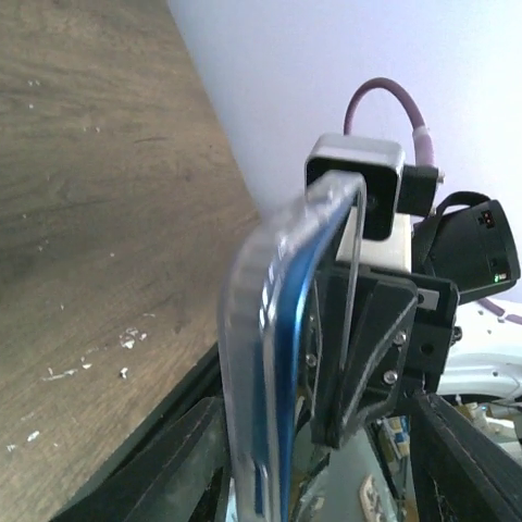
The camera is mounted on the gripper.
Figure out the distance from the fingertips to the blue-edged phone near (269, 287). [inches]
I'd put it at 1.5 inches.
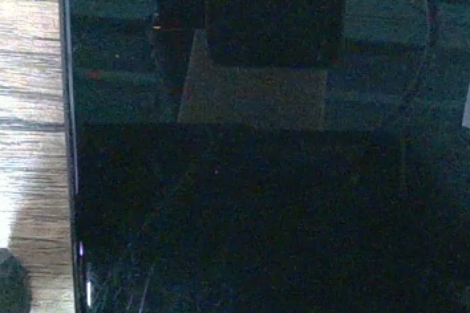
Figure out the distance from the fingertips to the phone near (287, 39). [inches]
I'd put it at 1.8 inches.
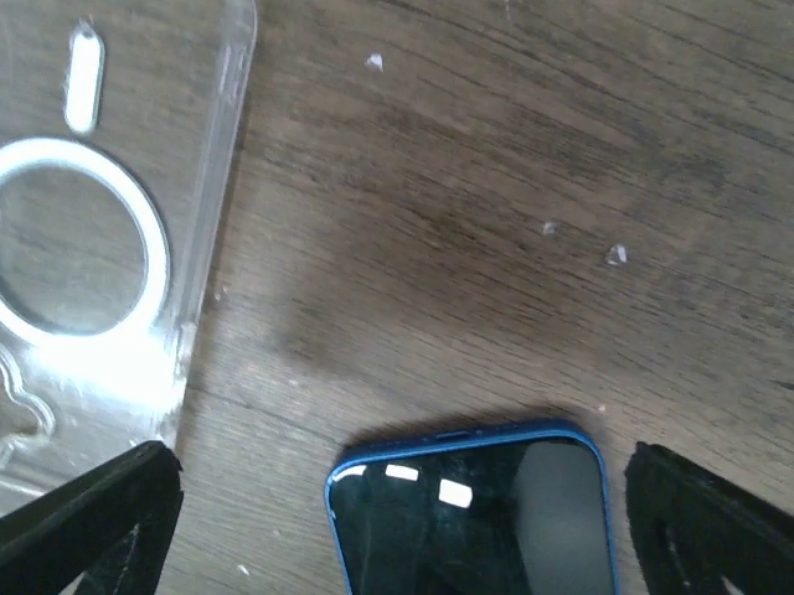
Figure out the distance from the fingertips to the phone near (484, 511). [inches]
I'd put it at 1.6 inches.
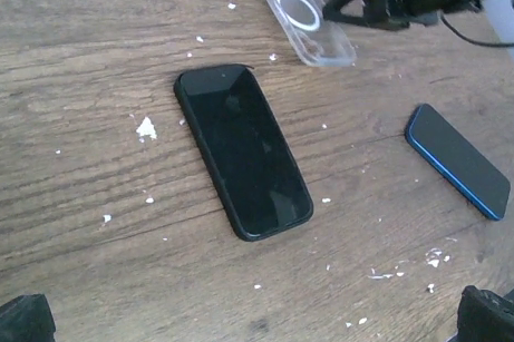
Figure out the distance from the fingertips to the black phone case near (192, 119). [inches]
I'd put it at 10.6 inches.
